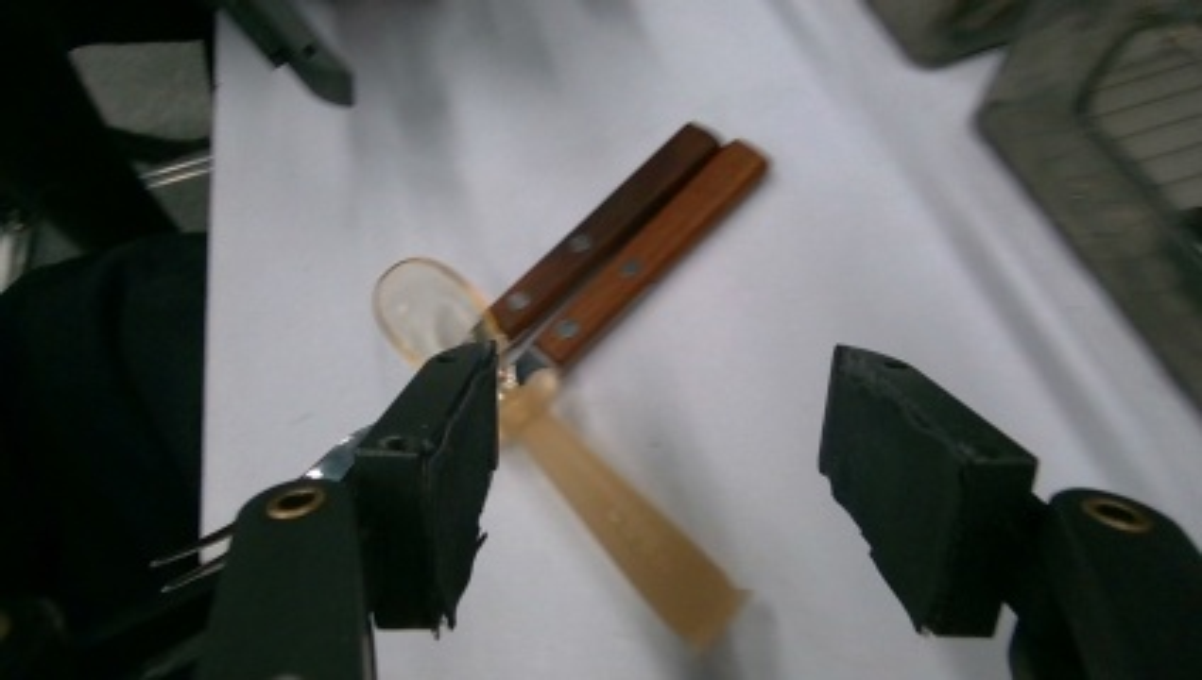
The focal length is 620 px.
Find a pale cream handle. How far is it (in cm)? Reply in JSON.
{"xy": [695, 599], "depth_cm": 13.7}
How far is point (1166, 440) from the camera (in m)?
0.154
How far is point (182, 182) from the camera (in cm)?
90.1
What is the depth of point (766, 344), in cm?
17.8
